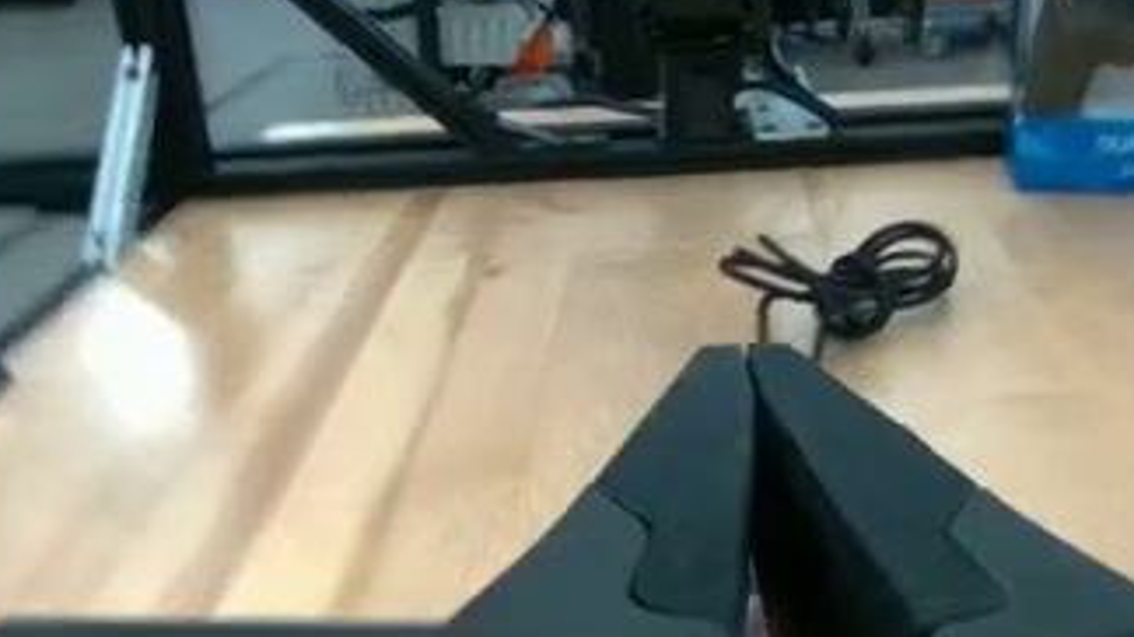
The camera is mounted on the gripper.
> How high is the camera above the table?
approximately 25.4 cm
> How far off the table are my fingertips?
approximately 19.7 cm
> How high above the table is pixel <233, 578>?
approximately 0.0 cm
